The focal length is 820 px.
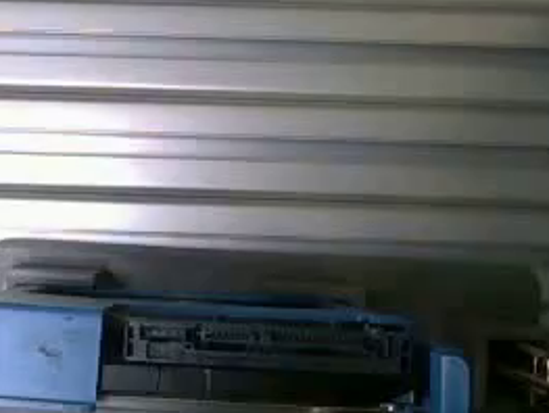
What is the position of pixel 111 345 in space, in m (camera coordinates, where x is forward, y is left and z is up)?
(0.164, 0.033, -0.028)

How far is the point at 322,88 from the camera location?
12.96 inches

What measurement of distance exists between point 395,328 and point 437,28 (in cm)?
17.5

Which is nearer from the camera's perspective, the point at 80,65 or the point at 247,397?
the point at 247,397

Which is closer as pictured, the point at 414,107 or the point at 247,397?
the point at 247,397

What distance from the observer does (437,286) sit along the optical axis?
0.331 meters

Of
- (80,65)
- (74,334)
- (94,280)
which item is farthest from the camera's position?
(80,65)

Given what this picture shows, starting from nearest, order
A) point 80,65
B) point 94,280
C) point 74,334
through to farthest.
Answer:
point 74,334, point 94,280, point 80,65

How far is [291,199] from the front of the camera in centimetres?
32.6

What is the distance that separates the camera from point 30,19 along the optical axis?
0.317 m

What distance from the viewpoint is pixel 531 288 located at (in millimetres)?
335

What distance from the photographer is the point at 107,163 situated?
0.319 m

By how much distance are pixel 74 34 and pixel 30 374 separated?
7.65 inches

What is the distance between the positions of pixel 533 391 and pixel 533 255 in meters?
0.071

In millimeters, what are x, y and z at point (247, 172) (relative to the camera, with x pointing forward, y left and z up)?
(325, 11, 14)

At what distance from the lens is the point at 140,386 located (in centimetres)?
16.4

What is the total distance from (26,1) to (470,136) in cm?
18.4

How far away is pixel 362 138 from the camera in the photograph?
33.0 centimetres

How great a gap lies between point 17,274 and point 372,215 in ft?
0.453

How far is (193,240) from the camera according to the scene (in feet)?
1.054

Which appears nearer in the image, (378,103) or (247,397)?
(247,397)

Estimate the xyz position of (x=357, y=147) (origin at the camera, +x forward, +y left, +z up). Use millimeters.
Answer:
(330, -32, 23)

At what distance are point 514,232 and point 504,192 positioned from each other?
0.63 inches
